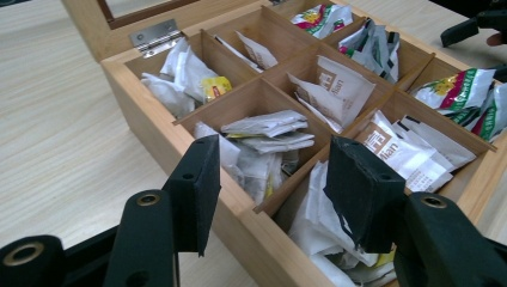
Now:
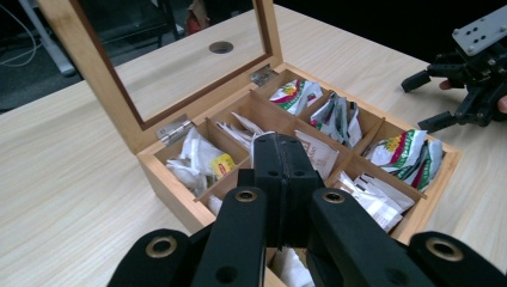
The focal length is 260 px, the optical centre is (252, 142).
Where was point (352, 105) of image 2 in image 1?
[391, 37]
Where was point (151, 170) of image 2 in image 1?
[117, 81]
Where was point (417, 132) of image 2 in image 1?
[481, 71]
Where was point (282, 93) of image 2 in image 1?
[302, 19]
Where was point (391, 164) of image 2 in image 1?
[443, 108]
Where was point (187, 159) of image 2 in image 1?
[169, 75]
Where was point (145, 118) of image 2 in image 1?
[115, 13]
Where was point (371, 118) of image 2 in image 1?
[415, 55]
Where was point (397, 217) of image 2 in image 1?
[446, 175]
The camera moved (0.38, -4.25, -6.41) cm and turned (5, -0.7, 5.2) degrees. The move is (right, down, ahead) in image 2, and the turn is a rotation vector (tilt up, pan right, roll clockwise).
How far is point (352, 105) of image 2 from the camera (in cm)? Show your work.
Same point in image 1: (391, 37)
Lens distortion: small
With the camera's turn undone = (391, 37) rotated by (-5, 0.7, -5.2) degrees = (382, 50)
Shift in y = 50 - 105 = -55 px
Pixels from centre = 50 - 142 = -92 px
Depth = (focal length * move down - pixels from centre * move ahead) / shift = (260 * (-4.25) - (-92) * (-6.41)) / (-55) = (-1105 - 589.72) / (-55) = -1694.72 / (-55) = 30.8 cm
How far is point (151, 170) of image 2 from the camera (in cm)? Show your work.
Same point in image 1: (117, 81)
Lens distortion: small
With the camera's turn undone = (117, 81) rotated by (-5, 0.7, -5.2) degrees = (119, 117)
Shift in y = 117 - 170 = -53 px
Pixels from centre = 117 - 142 = -25 px
Depth = (focal length * move down - pixels from centre * move ahead) / shift = (260 * (-4.25) - (-25) * (-6.41)) / (-53) = (-1105 - 160.25) / (-53) = -1265.25 / (-53) = 23.9 cm
